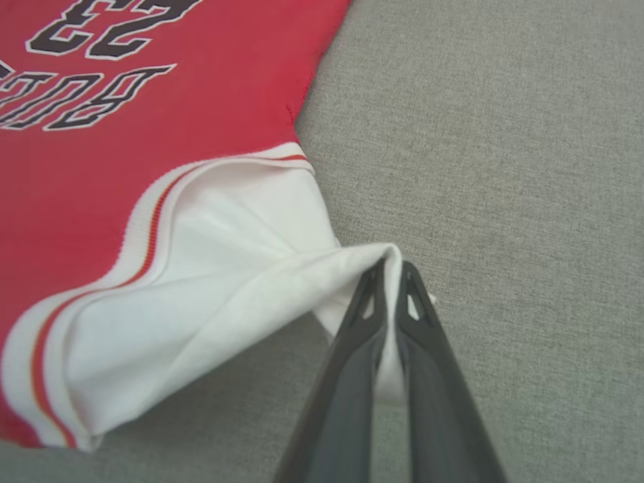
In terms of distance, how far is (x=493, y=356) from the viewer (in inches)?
5.48

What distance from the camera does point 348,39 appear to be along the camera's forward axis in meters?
0.232

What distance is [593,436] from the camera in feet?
0.398

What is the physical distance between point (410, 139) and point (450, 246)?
6.4cm

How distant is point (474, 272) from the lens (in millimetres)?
155

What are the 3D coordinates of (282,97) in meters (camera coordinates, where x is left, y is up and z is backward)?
(0.021, 0.076, -0.199)

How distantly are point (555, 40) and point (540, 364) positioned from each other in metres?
0.213

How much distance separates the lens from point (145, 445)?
151 millimetres

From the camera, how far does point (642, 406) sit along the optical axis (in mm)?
122

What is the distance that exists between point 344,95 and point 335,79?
14 millimetres

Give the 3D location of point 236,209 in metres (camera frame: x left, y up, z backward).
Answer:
(0.030, 0.011, -0.136)

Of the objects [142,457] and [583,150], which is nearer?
[142,457]

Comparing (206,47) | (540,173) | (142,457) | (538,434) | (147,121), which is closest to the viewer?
(538,434)

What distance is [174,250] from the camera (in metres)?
0.132

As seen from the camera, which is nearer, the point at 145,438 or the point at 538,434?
the point at 538,434

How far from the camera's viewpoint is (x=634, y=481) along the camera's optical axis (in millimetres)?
114

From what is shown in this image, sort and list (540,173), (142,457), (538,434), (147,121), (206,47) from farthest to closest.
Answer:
(206,47) > (147,121) > (540,173) > (142,457) > (538,434)

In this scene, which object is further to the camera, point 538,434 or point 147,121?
point 147,121

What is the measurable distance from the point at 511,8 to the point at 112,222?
282 millimetres

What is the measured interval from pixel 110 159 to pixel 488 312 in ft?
0.608

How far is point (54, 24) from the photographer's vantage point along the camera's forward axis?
0.264m

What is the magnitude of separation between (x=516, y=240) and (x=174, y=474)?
6.64 inches

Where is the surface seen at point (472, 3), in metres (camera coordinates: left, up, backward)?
(-0.107, 0.171, -0.246)
